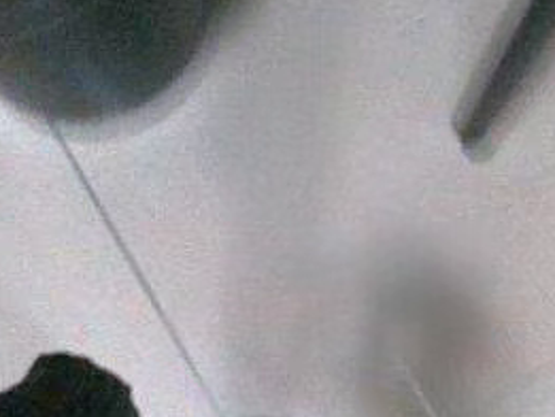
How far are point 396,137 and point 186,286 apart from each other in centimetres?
20.2

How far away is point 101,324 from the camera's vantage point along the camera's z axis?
0.676 m

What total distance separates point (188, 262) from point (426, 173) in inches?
7.85

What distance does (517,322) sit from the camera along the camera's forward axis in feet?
2.147

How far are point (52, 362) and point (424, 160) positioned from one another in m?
0.589

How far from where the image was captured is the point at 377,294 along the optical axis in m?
0.665

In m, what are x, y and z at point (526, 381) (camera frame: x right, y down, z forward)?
(0.193, 0.135, 0.646)

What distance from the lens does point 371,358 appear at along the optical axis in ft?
2.155

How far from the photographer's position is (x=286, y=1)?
71.3 centimetres

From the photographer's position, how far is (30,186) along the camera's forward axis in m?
0.701

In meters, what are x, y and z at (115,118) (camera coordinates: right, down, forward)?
(-0.126, -0.069, 0.706)

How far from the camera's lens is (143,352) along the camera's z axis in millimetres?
670

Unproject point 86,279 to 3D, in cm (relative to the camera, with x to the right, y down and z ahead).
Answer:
(-14.8, 5.7, 68.4)

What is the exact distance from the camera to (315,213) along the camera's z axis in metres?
0.681

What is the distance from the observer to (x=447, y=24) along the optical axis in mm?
700

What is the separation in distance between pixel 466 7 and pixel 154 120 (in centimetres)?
26.4

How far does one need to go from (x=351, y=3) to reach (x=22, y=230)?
316mm

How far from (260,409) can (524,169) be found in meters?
0.280
